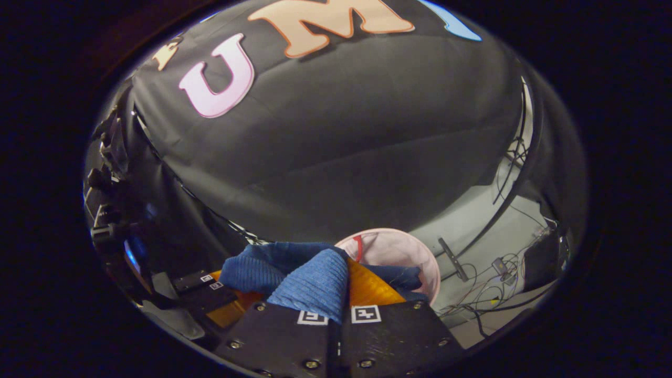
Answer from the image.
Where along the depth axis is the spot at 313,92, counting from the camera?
About 13 inches

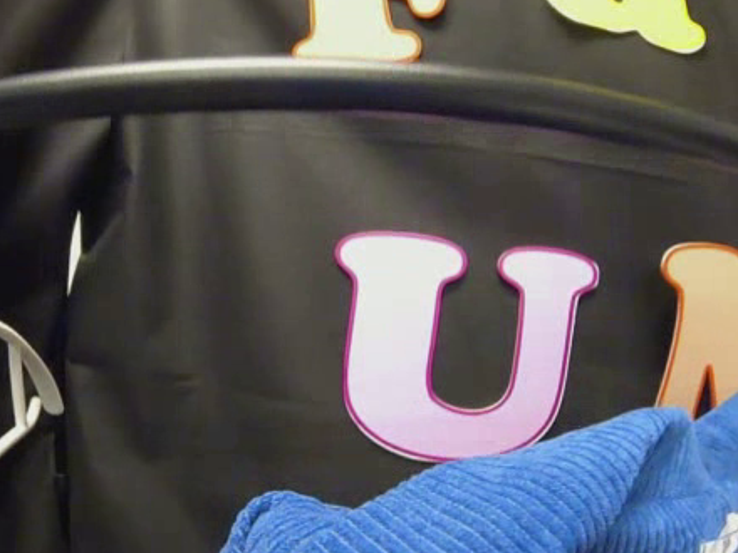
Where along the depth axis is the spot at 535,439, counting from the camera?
About 24 inches

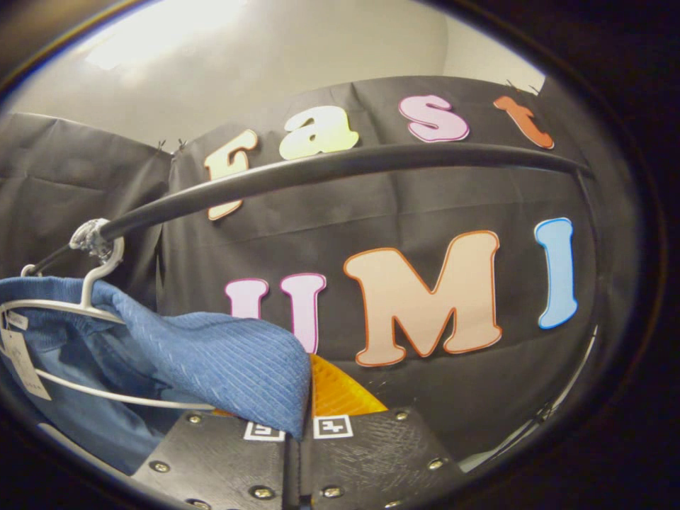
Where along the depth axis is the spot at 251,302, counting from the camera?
About 22 inches

